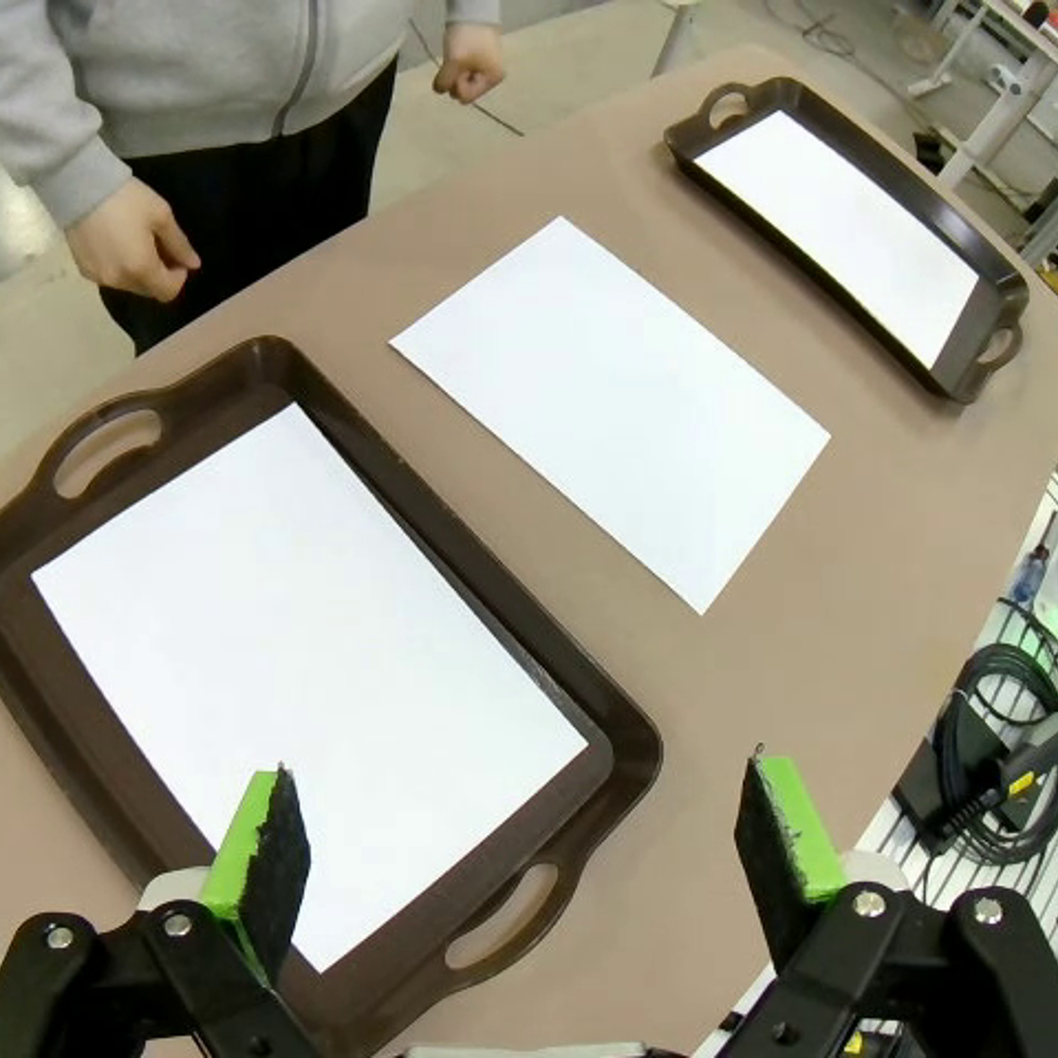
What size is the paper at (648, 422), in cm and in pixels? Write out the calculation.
Real size ≈ 29.4 cm
Edge pixels: (480, 276), (767, 526)
Apparent size = √((767 − 480)² + (526 − 276)²) = 381 px
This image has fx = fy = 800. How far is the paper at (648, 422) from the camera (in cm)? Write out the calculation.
Depth = focal length × real size ÷ apparent size = 800 × 29.4 ÷ 381 = 61.7 cm
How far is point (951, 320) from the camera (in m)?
0.709
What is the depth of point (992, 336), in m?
0.714
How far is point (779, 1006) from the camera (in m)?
0.074
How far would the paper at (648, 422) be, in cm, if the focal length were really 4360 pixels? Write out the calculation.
Depth = focal length × real size ÷ apparent size = 4360 × 29.4 ÷ 381 = 336.4 cm
